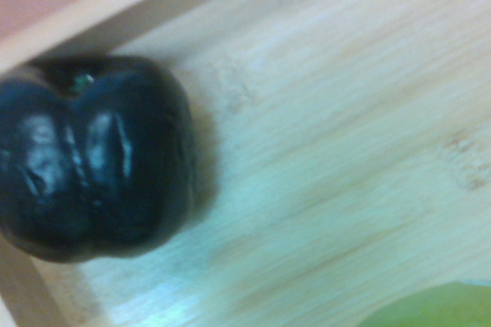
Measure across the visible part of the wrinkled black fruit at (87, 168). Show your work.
True size ≈ 6.0 cm
Edge pixels: (73, 59), (99, 256)
Size in the image = √((99 - 73)² + (256 - 59)²) = 199 px
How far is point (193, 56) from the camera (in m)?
0.222
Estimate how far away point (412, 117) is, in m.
0.224
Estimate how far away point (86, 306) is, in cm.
22.8
